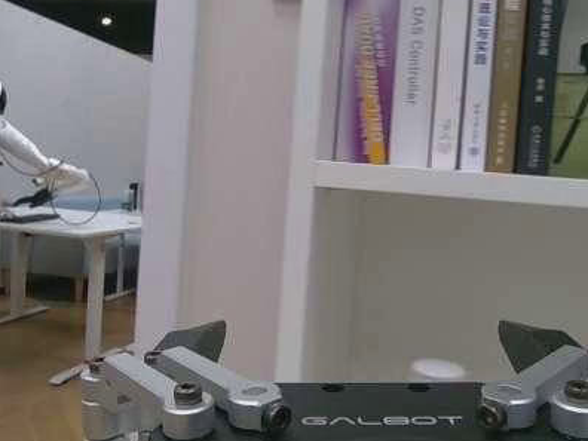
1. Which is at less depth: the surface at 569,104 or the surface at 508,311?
the surface at 569,104
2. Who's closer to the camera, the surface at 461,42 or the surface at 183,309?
the surface at 461,42
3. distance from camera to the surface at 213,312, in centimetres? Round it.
70 cm
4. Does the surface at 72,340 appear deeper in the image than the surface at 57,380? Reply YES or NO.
YES
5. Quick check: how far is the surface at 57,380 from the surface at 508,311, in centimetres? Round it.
270 cm
